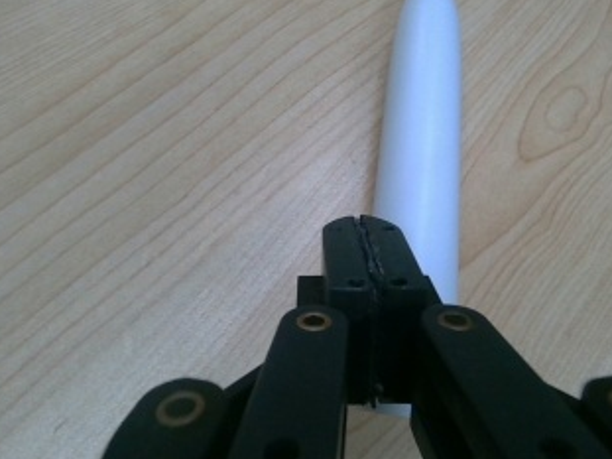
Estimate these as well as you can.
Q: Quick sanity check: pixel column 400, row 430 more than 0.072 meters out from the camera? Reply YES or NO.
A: YES.
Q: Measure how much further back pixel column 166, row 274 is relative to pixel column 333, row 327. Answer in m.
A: About 0.059 meters.
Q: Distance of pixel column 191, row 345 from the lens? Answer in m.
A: About 0.123 meters.
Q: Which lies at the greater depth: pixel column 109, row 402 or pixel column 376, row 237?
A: Pixel column 109, row 402.
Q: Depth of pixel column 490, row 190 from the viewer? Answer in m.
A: About 0.147 meters.
